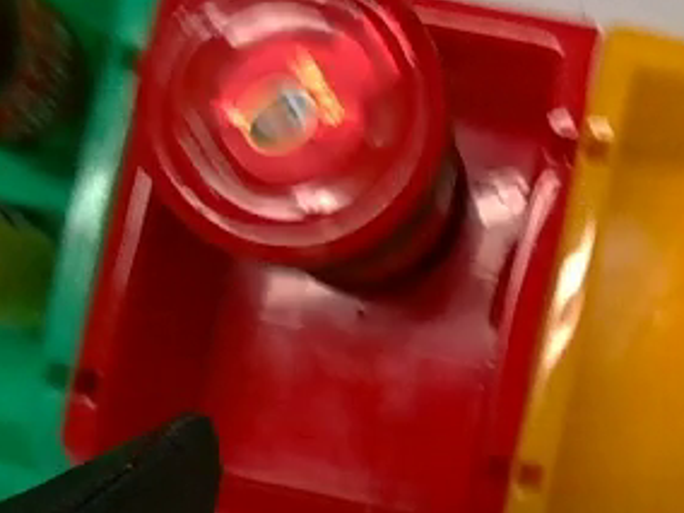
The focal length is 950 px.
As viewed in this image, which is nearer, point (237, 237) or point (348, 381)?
point (237, 237)

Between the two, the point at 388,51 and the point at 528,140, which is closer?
the point at 388,51

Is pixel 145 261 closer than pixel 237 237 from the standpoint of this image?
No

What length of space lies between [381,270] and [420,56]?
0.08 meters

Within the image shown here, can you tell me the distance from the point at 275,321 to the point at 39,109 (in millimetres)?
100

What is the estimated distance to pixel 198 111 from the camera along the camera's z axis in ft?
0.68

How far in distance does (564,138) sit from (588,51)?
0.081ft

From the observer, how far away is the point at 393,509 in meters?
0.32

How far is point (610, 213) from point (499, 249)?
1.59 inches

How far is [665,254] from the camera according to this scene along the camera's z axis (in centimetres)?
31.6

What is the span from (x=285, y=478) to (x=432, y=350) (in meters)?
0.07

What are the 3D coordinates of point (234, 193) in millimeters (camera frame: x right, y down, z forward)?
(-21, -13, 203)

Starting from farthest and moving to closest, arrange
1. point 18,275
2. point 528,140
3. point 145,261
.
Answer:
point 528,140
point 18,275
point 145,261

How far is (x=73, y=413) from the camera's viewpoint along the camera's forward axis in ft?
0.88

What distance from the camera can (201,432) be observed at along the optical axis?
0.15m

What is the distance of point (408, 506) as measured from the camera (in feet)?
1.06

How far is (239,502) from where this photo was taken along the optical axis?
0.31 metres

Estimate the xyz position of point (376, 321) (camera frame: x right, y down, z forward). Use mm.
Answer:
(13, 23, 332)

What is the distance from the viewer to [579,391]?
316 millimetres

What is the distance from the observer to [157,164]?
0.681 ft

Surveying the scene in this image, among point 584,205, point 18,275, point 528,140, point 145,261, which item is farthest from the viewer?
point 528,140

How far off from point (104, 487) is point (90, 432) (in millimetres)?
159

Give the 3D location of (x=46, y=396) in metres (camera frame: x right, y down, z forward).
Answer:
(-0.079, 0.039, 0.271)
